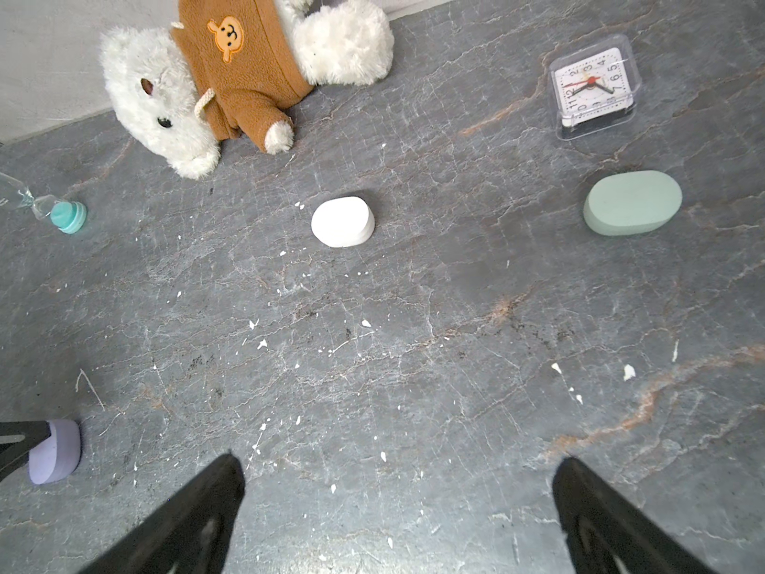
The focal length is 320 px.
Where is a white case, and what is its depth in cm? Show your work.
Pixel: (343, 221)
Edge pixels: (312, 229), (373, 215)
Apparent span = sqrt((373 - 312)^2 + (229 - 215)^2) = 63 px
Physical span: about 6.2 cm
Depth = focal length * physical span / apparent span = 320 * 6.2 / 63 = 31.5 cm
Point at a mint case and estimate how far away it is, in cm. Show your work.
Pixel: (631, 200)
Edge pixels: (628, 172), (636, 234)
Apparent span = sqrt((636 - 628)^2 + (234 - 172)^2) = 63 px
Physical span: about 4.4 cm
Depth = focal length * physical span / apparent span = 320 * 4.4 / 63 = 22.3 cm
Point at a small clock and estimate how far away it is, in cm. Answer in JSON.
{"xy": [594, 87], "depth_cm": 26.7}
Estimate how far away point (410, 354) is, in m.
0.279
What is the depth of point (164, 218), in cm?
40.9
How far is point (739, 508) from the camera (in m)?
0.198
